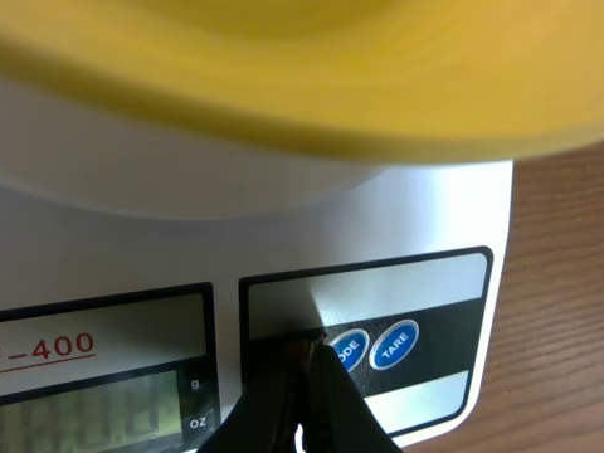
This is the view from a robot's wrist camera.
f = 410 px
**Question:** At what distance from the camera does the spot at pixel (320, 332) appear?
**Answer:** 9.5cm

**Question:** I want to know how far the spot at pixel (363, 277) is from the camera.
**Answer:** 9.5cm

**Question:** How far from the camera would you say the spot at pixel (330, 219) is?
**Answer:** 8.9cm

